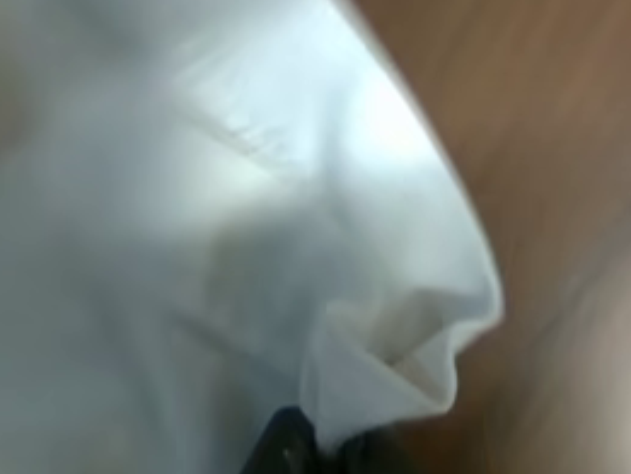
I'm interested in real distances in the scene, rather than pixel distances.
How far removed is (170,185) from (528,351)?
4.8 centimetres

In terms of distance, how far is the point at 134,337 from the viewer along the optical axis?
0.330 ft

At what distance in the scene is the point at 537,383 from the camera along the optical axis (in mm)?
95

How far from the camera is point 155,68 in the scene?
0.313 ft

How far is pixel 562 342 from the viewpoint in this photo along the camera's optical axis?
0.094 meters

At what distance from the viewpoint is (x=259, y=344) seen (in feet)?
0.323

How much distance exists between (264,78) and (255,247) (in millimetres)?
21

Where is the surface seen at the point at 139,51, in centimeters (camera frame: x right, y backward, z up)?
(-2.2, -9.6, 2.3)

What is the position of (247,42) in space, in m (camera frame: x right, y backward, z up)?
(-0.008, -0.094, 0.024)

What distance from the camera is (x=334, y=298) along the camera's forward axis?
0.317ft

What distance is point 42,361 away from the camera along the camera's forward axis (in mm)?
103

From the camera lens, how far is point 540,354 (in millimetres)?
94

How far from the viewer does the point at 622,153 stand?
0.298 feet

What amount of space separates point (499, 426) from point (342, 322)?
22 millimetres

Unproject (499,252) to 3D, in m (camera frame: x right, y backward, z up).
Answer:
(0.022, -0.094, -0.002)

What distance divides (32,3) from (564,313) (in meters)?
0.075

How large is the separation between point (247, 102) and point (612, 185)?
0.044 meters
